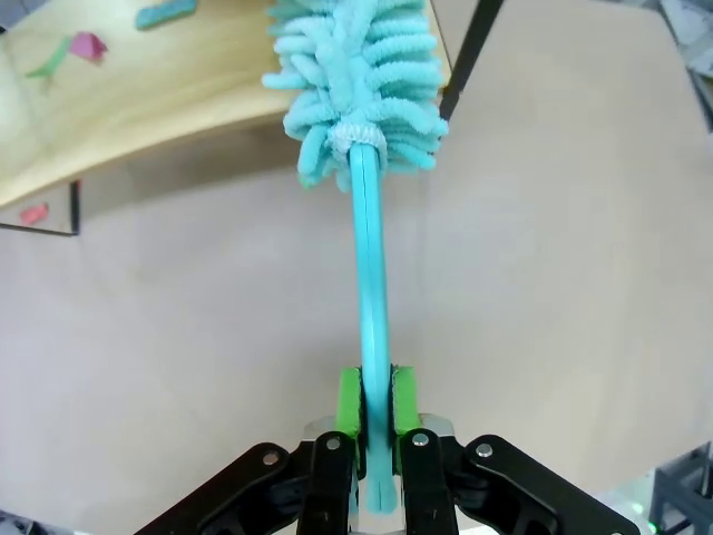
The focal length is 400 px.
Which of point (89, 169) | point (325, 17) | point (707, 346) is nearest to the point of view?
point (325, 17)

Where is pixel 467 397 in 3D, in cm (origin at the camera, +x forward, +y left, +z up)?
(37.6, -10.2, -11.9)

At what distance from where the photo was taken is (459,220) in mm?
378

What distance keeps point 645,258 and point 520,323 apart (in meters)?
0.17

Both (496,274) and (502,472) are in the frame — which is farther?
(496,274)

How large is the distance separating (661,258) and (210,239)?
491mm

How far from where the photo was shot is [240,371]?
1.253 feet

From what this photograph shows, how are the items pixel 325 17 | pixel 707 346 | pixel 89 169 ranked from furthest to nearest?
1. pixel 707 346
2. pixel 89 169
3. pixel 325 17

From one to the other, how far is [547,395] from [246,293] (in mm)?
320

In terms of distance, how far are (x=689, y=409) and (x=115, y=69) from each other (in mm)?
681

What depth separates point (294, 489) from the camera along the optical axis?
0.317 feet

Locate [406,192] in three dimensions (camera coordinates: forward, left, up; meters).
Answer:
(0.380, -0.041, 0.079)

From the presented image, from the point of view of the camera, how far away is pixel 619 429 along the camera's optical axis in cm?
37.2

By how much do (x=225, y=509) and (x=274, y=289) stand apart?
0.31 m

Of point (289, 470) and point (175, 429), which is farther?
point (175, 429)

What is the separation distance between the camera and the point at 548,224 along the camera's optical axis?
0.38 m

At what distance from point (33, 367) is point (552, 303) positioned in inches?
24.43

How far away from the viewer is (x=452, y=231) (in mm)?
378

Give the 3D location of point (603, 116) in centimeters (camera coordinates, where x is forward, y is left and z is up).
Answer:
(37.5, -27.0, 17.8)

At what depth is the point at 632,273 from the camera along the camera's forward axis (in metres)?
0.37

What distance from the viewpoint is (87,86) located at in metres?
0.22

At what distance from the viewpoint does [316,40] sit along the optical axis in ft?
0.41
